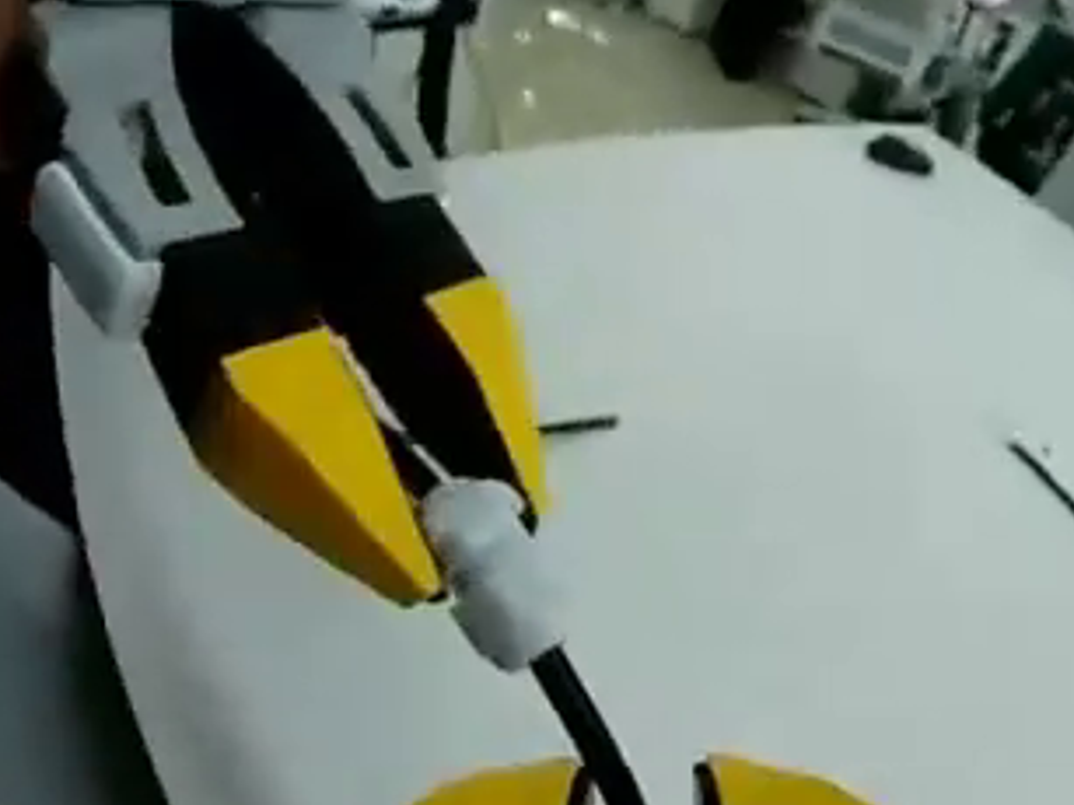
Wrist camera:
From end to end, how long is the gland? Spell it out.
Answer: Three centimetres
Where along the depth axis is the gland, counting from the camera? Spell it out.
Answer: Twelve centimetres
Is the gland's width under 3 centimetres?
Answer: Yes
